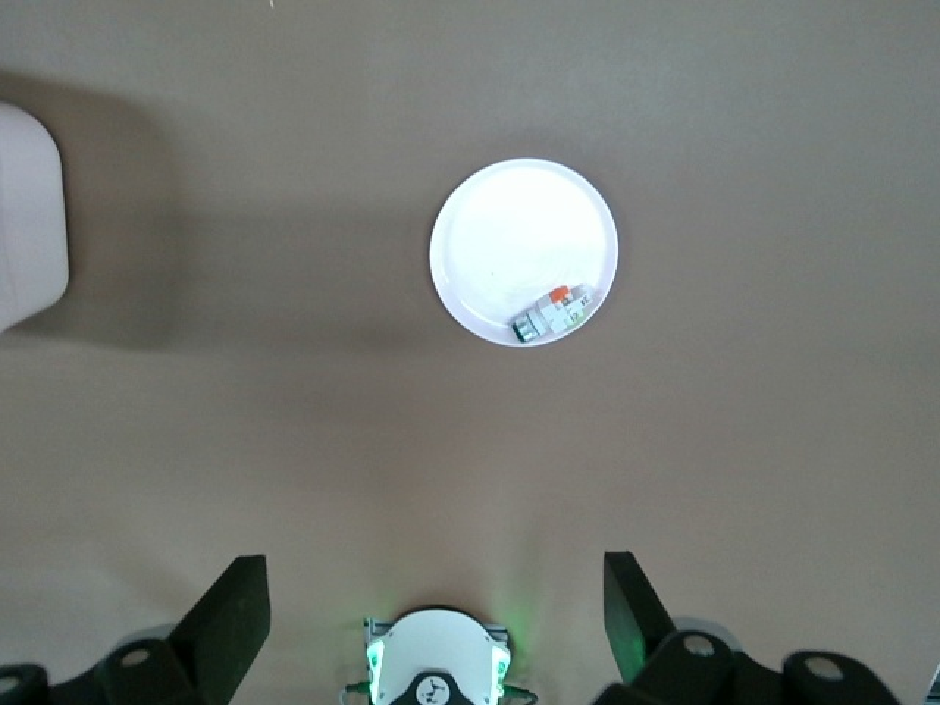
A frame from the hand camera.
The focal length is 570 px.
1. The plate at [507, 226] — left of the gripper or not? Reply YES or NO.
NO.
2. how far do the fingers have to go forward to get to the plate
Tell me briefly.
About 418 mm along the axis.
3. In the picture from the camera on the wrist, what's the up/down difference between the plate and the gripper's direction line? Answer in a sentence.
I'd say 139 mm up.
